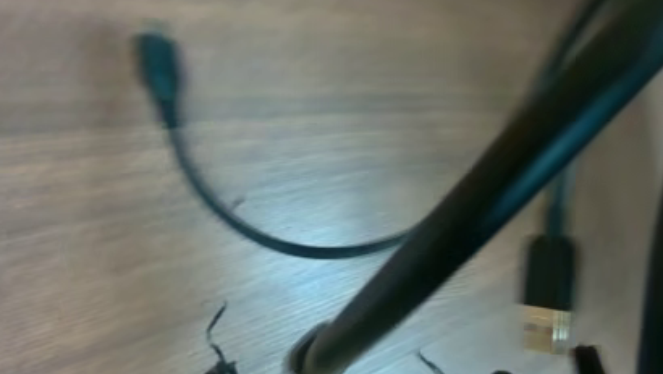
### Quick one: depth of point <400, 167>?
37.7cm

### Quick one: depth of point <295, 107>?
32.3cm

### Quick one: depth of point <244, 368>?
28.5cm

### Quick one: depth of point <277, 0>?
32.2cm

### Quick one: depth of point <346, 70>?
35.2cm

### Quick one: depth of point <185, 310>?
26.8cm

